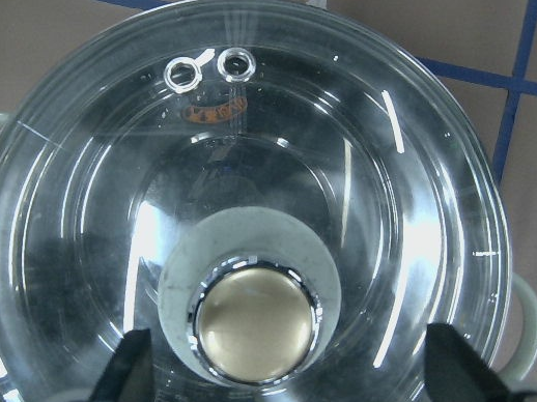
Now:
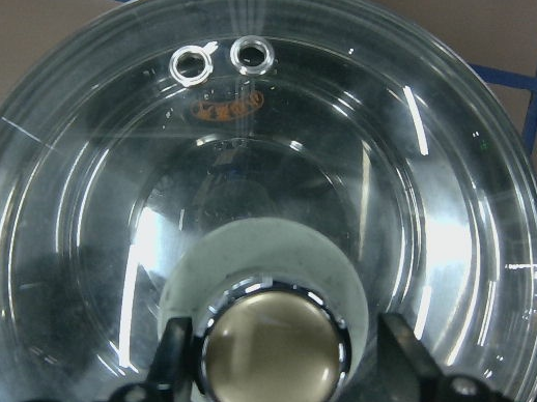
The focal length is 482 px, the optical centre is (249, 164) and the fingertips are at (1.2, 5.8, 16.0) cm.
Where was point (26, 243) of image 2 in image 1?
[37, 233]
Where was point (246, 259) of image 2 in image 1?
[233, 242]
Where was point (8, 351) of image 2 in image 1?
[23, 330]
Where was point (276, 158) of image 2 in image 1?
[264, 153]
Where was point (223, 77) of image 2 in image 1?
[214, 80]
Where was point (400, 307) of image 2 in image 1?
[380, 287]
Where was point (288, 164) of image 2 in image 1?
[275, 159]
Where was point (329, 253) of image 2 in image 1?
[306, 237]
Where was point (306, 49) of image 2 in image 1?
[288, 55]
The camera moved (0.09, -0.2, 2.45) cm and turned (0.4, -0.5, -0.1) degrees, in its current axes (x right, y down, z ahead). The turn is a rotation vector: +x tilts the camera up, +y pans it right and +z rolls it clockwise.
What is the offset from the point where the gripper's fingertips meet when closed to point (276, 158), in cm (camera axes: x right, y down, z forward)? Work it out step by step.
In image 1: (264, 153)
Lens distortion: small
Without the rotation = (264, 153) rotated by (-0.4, 0.5, 0.1) degrees = (268, 156)
Shift in x = 268 − 276 = -8 px, too small to triangulate
Estimated depth ≈ 21.3 cm
Right of the camera = (x − centre x) × depth ÷ focal length = (276 − 249) × 21.3 ÷ 482 = 1.2 cm
Down from the camera = (y − centre y) × depth ÷ focal length = (158 − 164) × 21.3 ÷ 482 = -0.3 cm
Offset = (right, down, depth) − fingertips = (1.2, -0.3, 21.3) − (1.2, 5.8, 16.0) = (0.0, -6.1, 5.3) cm
Between the fingers? no
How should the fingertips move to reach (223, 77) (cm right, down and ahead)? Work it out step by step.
In image 1: (214, 80)
Lens distortion: small
Without the rotation = (214, 80) rotated by (-0.4, 0.5, 0.1) degrees = (218, 83)
Shift in y = 83 − 77 = 6 px, too small to triangulate
Estimated depth ≈ 19.6 cm
Right of the camera = (x − centre x) × depth ÷ focal length = (223 − 249) × 19.6 ÷ 482 = -1.1 cm
Down from the camera = (y − centre y) × depth ÷ focal length = (77 − 164) × 19.6 ÷ 482 = -3.5 cm
Offset = (right, down, depth) − fingertips = (-1.1, -3.5, 19.6) − (1.2, 5.8, 16.0) = (-2.3, -9.3, 3.6) cm
Between the fingers? no
